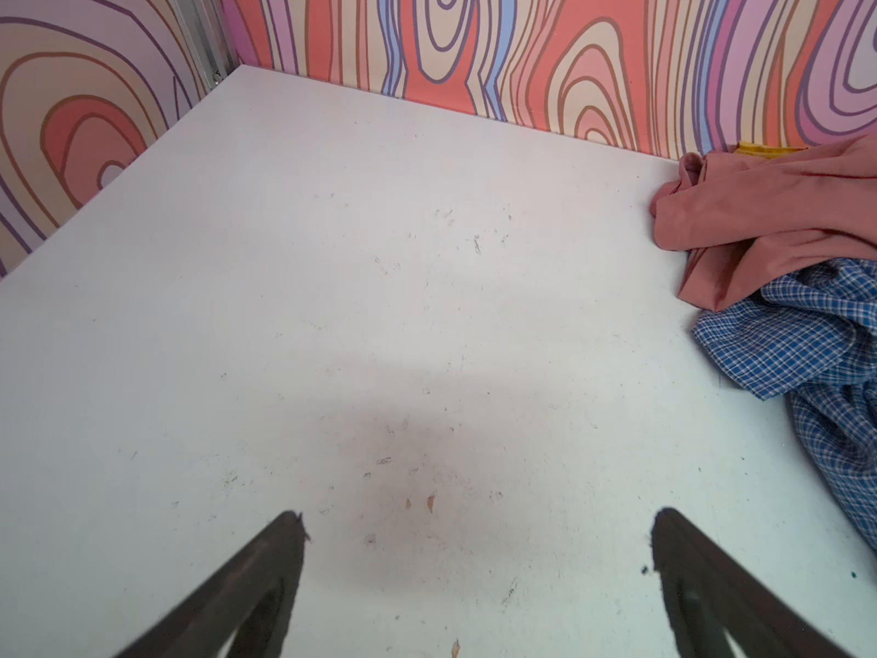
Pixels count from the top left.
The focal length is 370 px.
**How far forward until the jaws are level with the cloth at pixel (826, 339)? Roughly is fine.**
6 inches more.

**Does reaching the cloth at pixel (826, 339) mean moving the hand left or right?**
That's right.

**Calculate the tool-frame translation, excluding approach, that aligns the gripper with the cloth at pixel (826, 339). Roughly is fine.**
You'd move 9 inches to the right and 1 inch down.

